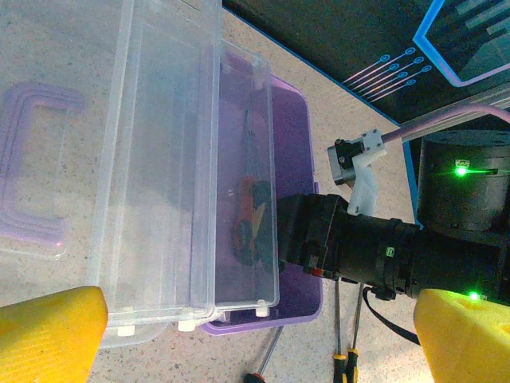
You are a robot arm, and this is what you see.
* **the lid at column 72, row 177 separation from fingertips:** 23.2 centimetres
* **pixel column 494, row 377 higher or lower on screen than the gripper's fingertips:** lower
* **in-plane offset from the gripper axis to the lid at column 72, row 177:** 15.8 centimetres left and 3.5 centimetres down
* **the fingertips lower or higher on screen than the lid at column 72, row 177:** lower
